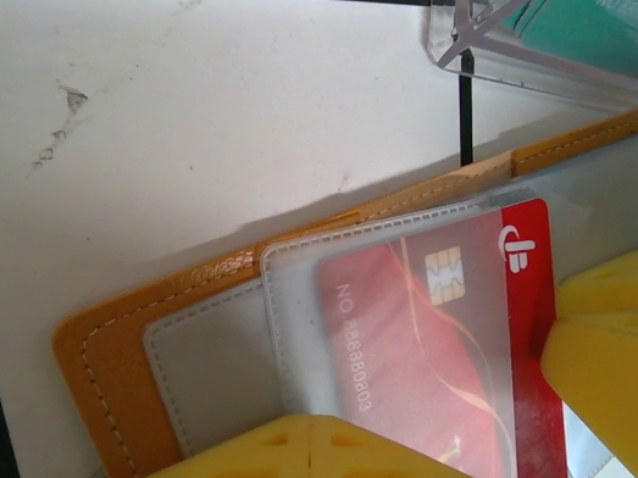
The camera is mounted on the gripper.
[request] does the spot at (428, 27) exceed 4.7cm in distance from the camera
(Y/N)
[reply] Y
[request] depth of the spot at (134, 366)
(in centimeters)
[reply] approx. 8cm
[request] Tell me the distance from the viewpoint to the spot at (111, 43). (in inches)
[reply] approx. 3in
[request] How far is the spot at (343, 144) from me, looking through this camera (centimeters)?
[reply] approx. 9cm
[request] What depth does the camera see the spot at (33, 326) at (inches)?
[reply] approx. 3in
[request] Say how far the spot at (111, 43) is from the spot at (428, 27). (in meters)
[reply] approx. 0.06m
